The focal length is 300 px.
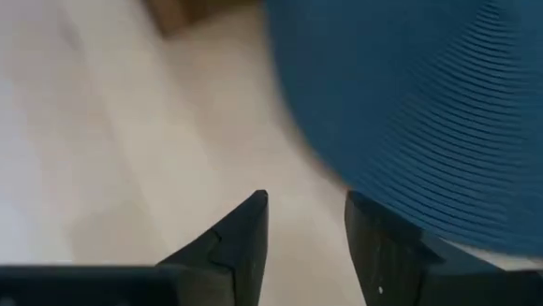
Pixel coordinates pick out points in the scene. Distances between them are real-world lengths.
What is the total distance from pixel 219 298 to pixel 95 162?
0.176 meters

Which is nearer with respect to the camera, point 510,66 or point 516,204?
point 516,204

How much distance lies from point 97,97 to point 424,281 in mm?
215

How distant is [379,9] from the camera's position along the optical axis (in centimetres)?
21.6

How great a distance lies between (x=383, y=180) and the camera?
177 mm

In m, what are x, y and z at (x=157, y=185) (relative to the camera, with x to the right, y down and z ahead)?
(-0.069, 0.020, 0.186)

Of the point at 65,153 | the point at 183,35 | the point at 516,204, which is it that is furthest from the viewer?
the point at 183,35

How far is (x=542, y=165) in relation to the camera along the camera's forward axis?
0.179 metres

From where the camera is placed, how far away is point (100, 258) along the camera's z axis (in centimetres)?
17.4

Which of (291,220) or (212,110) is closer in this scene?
(291,220)

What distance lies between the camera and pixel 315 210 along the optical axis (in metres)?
0.181

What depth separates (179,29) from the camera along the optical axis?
8.22 inches

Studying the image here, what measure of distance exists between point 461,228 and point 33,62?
0.295m

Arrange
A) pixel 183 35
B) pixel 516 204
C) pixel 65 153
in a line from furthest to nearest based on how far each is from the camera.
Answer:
pixel 183 35
pixel 65 153
pixel 516 204

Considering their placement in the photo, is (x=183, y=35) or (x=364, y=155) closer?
(x=364, y=155)

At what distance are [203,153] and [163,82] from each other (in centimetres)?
5.8

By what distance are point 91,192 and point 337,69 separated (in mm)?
172

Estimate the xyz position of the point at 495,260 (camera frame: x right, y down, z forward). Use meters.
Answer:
(0.128, 0.062, 0.166)

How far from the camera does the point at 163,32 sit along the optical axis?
0.680 feet

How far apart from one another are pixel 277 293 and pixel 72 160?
0.149 metres

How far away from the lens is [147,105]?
20.2cm

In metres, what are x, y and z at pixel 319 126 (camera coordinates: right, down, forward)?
(0.030, -0.016, 0.189)

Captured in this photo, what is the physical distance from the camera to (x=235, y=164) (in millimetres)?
190
